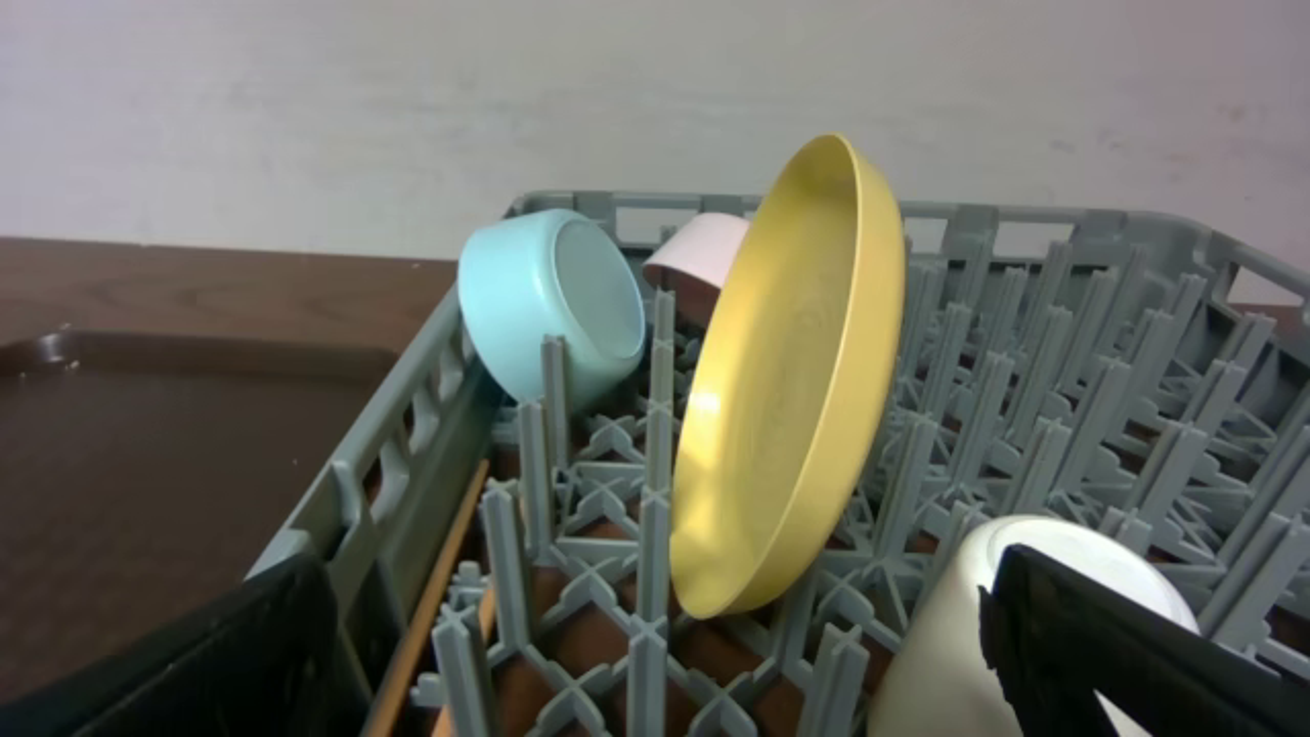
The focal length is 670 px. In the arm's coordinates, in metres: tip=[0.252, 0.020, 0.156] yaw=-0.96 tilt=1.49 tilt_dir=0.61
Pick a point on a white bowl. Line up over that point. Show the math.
White bowl: pixel (946, 652)
Going straight down, the gripper lands: below the image
Gap right in the image ≈ 0.083 m
Gap up in the image ≈ 0.058 m
Image right, in the arm's axes = (cos(yaw), sin(yaw)) = (cos(-0.96), sin(-0.96)) = (0.574, -0.819)
Image up, in the arm's axes = (-sin(yaw), cos(yaw)) = (0.819, 0.574)
Move = gap right × image right + gap up × image up = 0.083 × (0.574, -0.819) + 0.058 × (0.819, 0.574) = (0.095, -0.035) m
Goal = tip + move = (0.252, 0.020) + (0.095, -0.035) = (0.347, -0.015) m
Length of the move = √(0.095² + (-0.035)²) = 0.101 m
Lined up already (within 0.02 m)? 0.101 ≥ 0.02, so no
